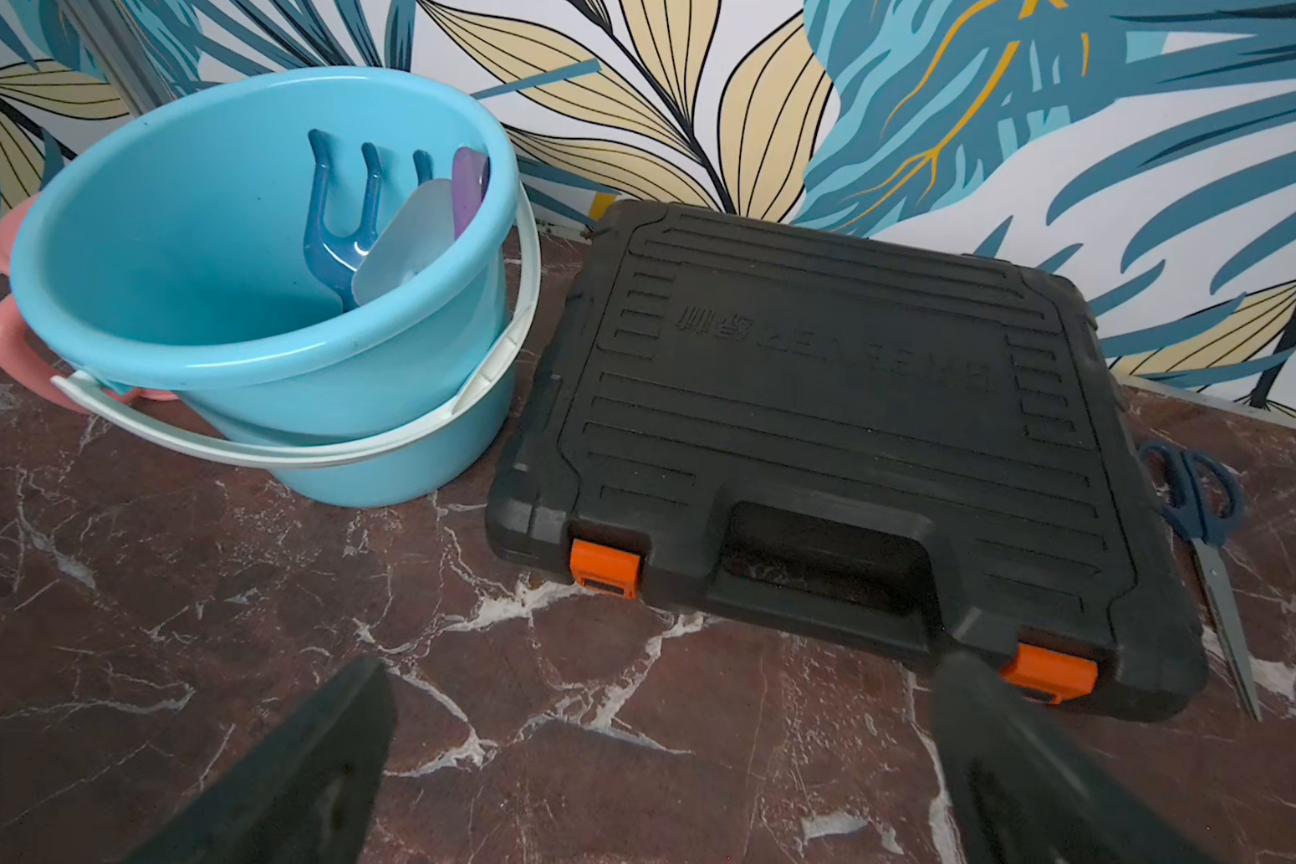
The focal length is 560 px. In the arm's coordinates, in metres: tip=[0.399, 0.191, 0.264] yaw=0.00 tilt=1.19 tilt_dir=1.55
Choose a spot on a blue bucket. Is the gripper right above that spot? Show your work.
Blue bucket: at (164, 283)
Going straight down, the gripper lands at: (639, 826)
Offset right in the picture ≈ -0.271 m
Offset up in the picture ≈ 0.208 m
Picture right, in the arm's axes = (cos(yaw), sin(yaw)) = (cos(0.00), sin(0.00)) = (1.000, 0.000)
Picture up, in the arm's axes = (-sin(yaw), cos(yaw)) = (0.000, 1.000)
Move = offset right * picture right + offset up * picture up = -0.271 * (1.000, 0.000) + 0.208 * (0.000, 1.000) = (-0.271, 0.208) m
New position = tip + move = (0.399, 0.191) + (-0.271, 0.208) = (0.128, 0.399) m
Distance to move = sqrt((-0.271)^2 + 0.208^2) = 0.342 m
Lined up (within 0.02 m)? 0.342 >= 0.02, so no
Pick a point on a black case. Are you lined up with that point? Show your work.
Black case: at (827, 419)
Going straight down, the gripper lands at: (639, 826)
Offset right in the picture ≈ 0.103 m
Offset up in the picture ≈ 0.173 m
Picture right, in the arm's axes = (cos(yaw), sin(yaw)) = (cos(0.00), sin(0.00)) = (1.000, 0.000)
Picture up, in the arm's axes = (-sin(yaw), cos(yaw)) = (0.000, 1.000)
Move = offset right * picture right + offset up * picture up = 0.103 * (1.000, 0.000) + 0.173 * (0.000, 1.000) = (0.103, 0.173) m
New position = tip + move = (0.399, 0.191) + (0.103, 0.173) = (0.502, 0.364) m
Distance to move = sqrt(0.103^2 + 0.173^2) = 0.201 m
Lined up (within 0.02 m)? 0.201 >= 0.02, so no
